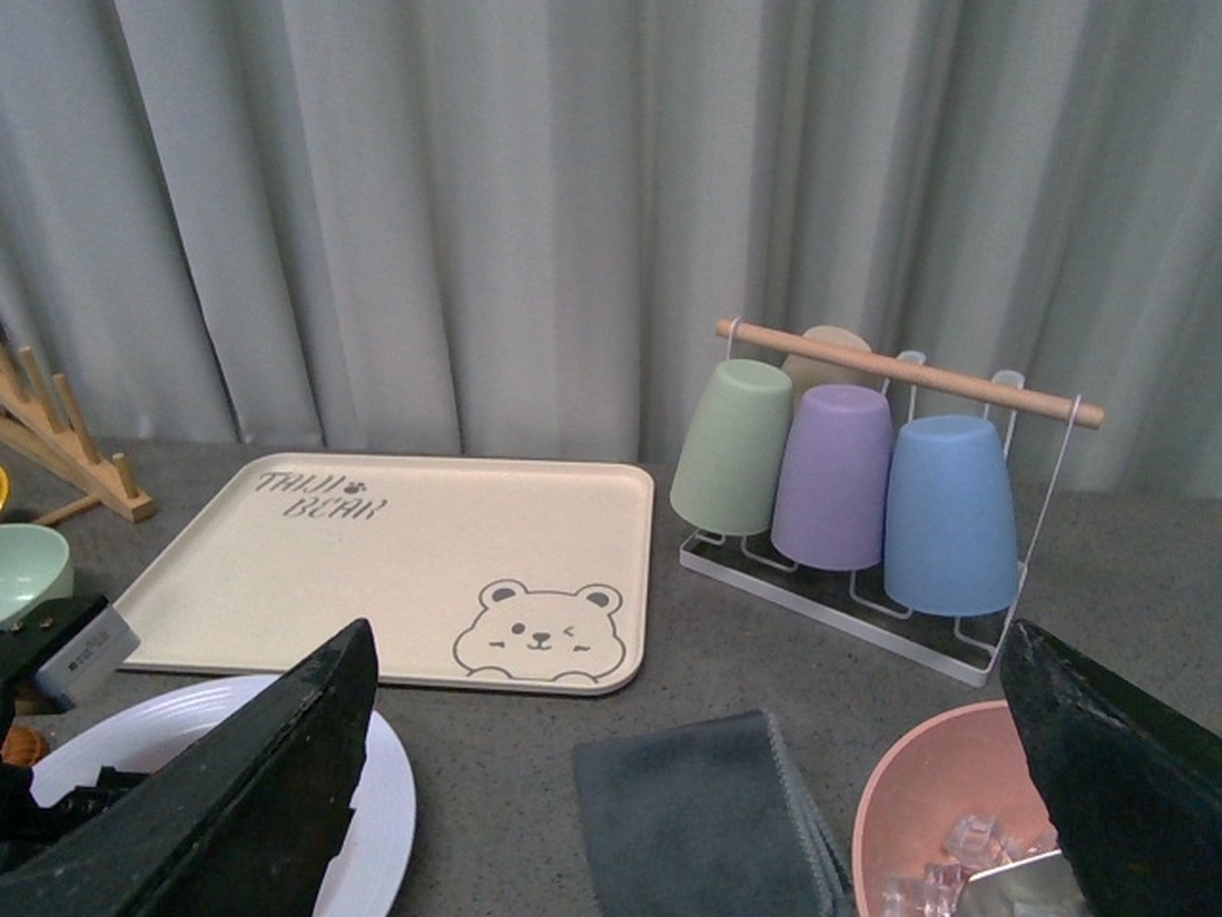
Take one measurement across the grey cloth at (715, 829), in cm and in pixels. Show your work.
Actual size ≈ 12.3 cm
Edges: (586, 856), (818, 809)
Apparent size = √((818 − 586)² + (856 − 809)²) = 237 px
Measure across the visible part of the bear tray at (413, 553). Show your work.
Actual size ≈ 38.5 cm
Edges: (155, 558), (647, 582)
Apparent size = √((647 − 155)² + (582 − 558)²) = 493 px
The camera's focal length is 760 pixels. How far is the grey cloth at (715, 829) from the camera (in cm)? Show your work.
Depth = focal length × actual size ÷ apparent size = 760 × 12.3 ÷ 237 = 39.4 cm
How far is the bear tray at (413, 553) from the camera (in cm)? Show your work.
Depth = focal length × actual size ÷ apparent size = 760 × 38.5 ÷ 493 = 59.4 cm
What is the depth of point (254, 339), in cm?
69.2
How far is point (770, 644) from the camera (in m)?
0.524
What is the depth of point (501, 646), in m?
0.520
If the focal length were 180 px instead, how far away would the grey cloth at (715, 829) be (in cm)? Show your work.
Depth = focal length × actual size ÷ apparent size = 180 × 12.3 ÷ 237 = 9.3 cm
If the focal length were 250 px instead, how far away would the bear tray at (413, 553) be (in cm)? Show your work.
Depth = focal length × actual size ÷ apparent size = 250 × 38.5 ÷ 493 = 19.5 cm
